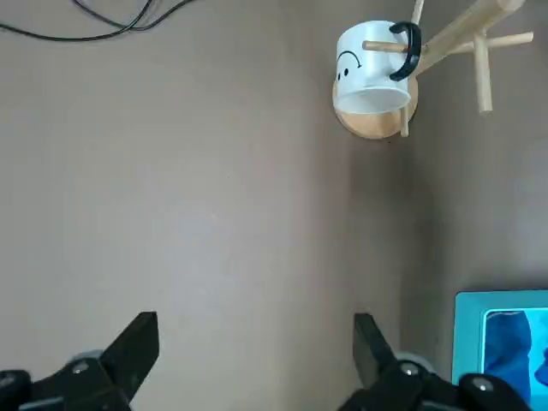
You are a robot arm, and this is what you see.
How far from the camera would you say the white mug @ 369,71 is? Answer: 37.9 centimetres
